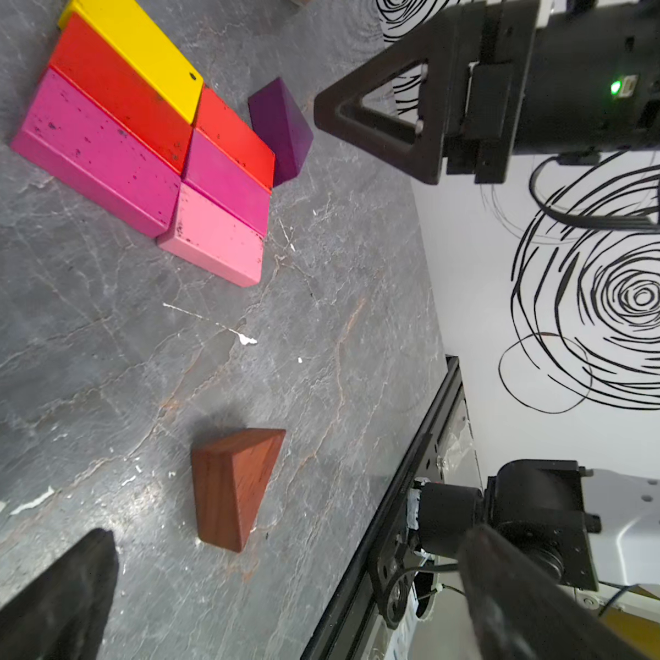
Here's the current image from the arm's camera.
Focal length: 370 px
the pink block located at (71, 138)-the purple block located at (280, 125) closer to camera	The pink block.
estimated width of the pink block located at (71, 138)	0.032 m.
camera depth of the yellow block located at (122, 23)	0.160 m.
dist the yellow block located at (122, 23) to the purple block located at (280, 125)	0.099 m.
